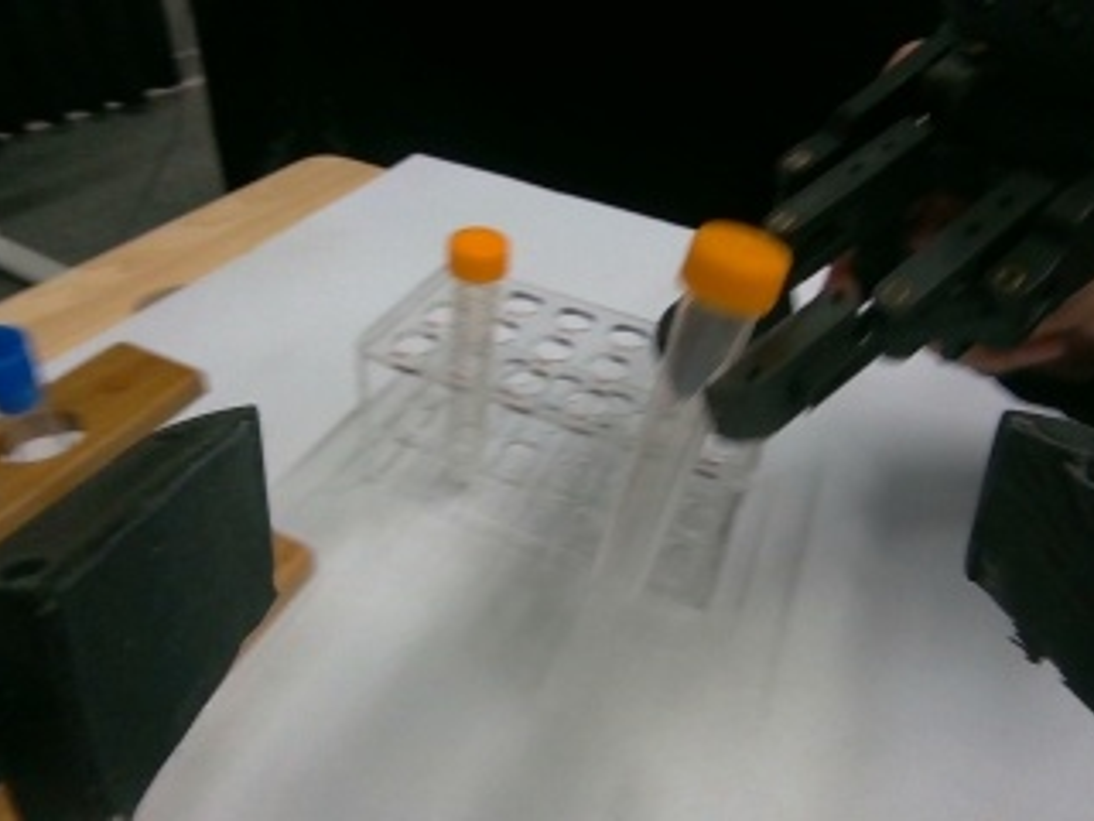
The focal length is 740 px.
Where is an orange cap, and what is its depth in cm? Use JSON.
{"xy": [740, 258], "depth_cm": 14.9}
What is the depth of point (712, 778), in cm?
23.9
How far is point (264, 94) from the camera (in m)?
1.387
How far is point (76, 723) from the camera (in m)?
0.057
